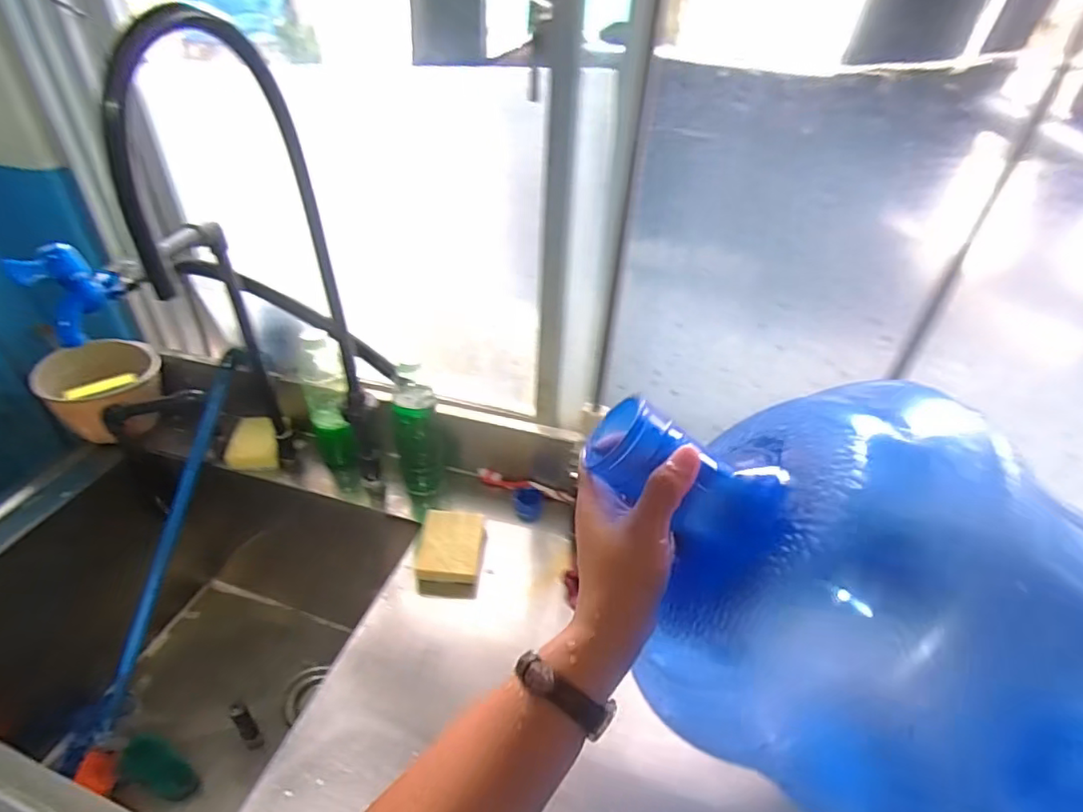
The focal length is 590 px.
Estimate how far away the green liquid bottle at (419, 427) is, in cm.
80.9
